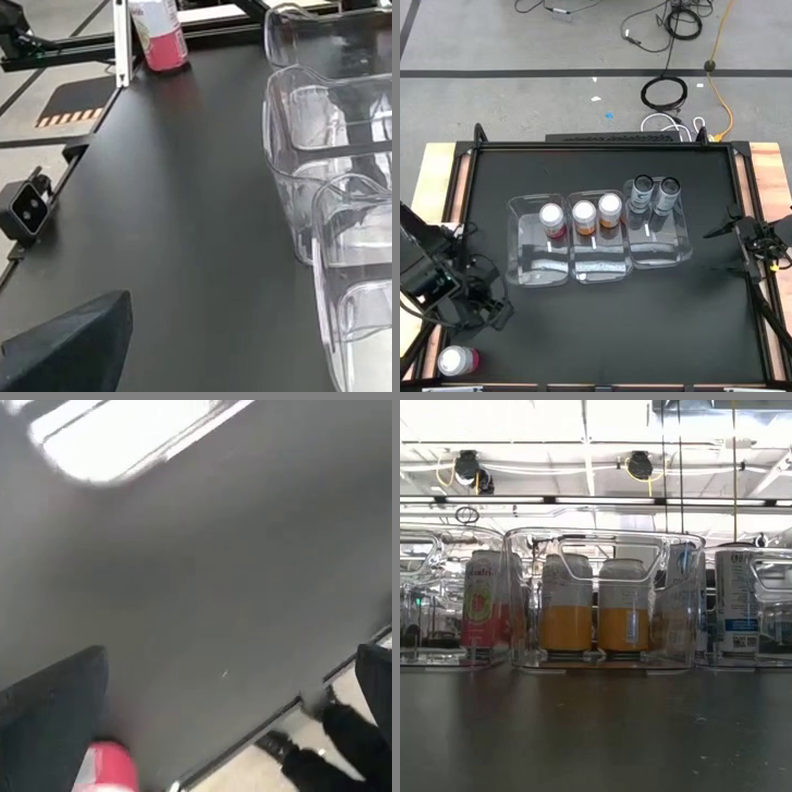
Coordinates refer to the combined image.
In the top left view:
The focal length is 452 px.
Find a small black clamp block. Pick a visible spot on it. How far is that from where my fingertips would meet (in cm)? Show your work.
Where the fingertips would meet: pixel (294, 306), depth: about 10.9 cm
Small black clamp block: pixel (20, 207), depth: about 44.7 cm
Ahead = object depth - fingertip depth = 44.7 - 10.9 = 33.8 cm
Right of the fingertips: about -24.0 cm
Down from the fingertips: about -4.1 cm
Distance = sqrt(ahead^2 + right^2 + down^2) = sqrt(33.8^2 + (-24.0)^2 + (-4.1)^2) = 41.7 cm
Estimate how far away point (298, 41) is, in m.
0.708
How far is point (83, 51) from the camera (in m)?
0.798
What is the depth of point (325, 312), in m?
0.230
